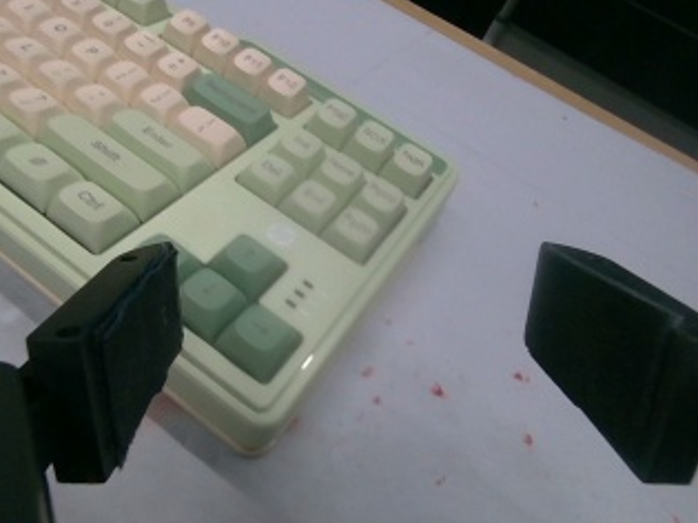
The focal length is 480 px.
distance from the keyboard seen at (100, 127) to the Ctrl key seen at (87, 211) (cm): 4.6
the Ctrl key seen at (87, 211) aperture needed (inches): 0.9
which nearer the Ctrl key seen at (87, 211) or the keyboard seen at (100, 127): Ctrl key
